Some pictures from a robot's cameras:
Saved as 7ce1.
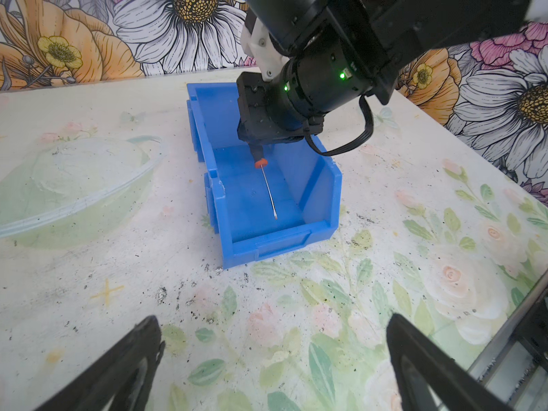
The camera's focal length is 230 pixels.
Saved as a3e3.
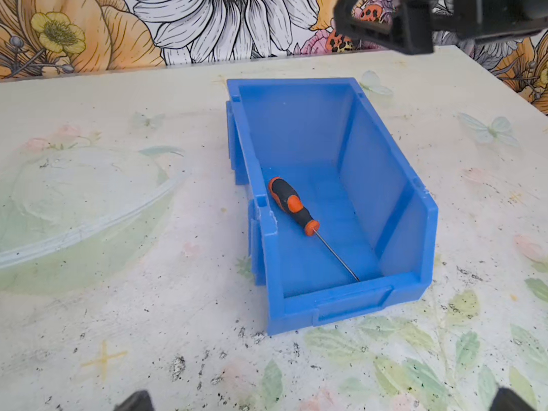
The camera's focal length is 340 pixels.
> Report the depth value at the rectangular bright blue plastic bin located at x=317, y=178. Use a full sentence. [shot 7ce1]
Looking through the camera, the rectangular bright blue plastic bin located at x=317, y=178 is about 31.7 centimetres away.
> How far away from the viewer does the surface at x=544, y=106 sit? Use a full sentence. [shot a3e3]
The surface at x=544, y=106 has a depth from the camera of 67.0 centimetres.
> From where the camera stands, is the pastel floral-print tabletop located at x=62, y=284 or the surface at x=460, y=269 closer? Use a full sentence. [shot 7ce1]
In the depth comparison of the pastel floral-print tabletop located at x=62, y=284 and the surface at x=460, y=269, the closer one is the pastel floral-print tabletop located at x=62, y=284.
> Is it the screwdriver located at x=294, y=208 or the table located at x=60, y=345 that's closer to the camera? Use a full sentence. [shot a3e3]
From the camera's viewpoint, the closer of the screwdriver located at x=294, y=208 and the table located at x=60, y=345 is the table.
